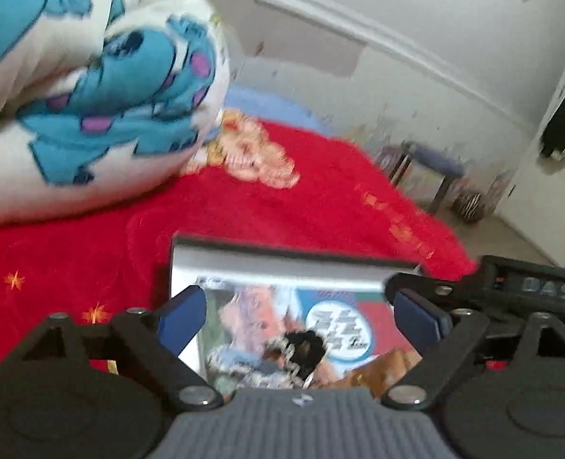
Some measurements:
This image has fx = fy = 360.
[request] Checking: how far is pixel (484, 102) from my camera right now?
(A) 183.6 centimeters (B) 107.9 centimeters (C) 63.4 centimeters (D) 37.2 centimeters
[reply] A
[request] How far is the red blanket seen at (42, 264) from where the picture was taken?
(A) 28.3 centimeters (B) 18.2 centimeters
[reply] A
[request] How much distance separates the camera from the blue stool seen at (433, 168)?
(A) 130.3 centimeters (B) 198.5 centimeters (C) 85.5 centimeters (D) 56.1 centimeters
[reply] A
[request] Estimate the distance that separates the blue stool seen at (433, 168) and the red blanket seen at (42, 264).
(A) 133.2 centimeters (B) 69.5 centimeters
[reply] A
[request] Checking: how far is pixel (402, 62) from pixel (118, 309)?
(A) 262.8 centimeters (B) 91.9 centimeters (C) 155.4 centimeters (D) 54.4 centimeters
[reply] C
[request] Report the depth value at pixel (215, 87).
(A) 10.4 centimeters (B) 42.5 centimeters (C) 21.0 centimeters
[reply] B
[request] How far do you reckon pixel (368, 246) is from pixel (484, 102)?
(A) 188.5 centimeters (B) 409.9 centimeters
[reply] A
